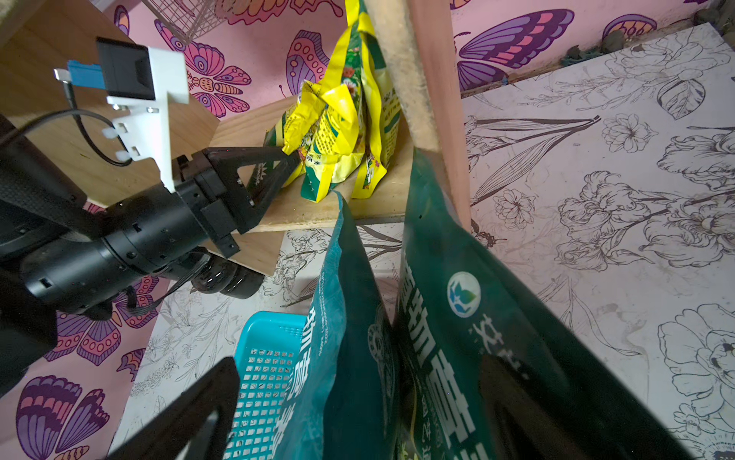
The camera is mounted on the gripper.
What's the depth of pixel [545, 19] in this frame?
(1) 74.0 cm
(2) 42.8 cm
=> 2
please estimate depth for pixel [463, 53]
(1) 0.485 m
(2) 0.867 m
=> 1
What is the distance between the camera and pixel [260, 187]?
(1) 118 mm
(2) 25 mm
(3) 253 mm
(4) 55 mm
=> 3
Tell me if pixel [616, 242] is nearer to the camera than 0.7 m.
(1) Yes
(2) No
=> 1
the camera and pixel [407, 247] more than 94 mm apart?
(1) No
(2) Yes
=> 2
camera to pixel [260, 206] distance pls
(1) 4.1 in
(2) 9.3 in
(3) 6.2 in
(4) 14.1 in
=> 2
